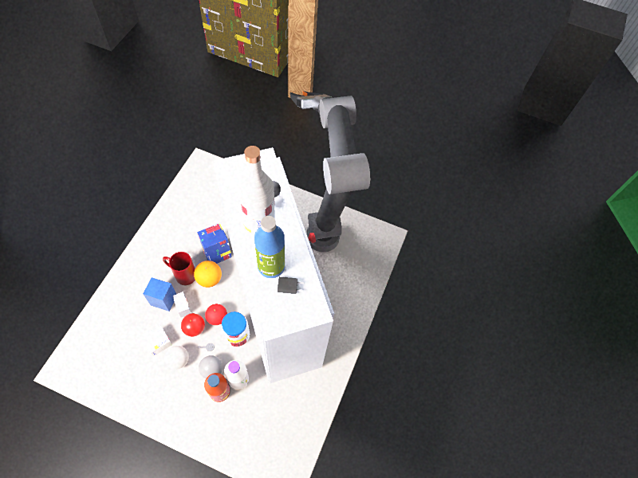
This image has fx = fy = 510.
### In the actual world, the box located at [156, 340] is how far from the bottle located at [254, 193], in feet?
2.2 feet

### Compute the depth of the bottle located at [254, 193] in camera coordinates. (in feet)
3.4 feet

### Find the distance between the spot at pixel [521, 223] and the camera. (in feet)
8.4 feet

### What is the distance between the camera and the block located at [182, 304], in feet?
5.0 feet

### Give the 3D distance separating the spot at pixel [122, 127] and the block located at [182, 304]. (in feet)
5.1 feet

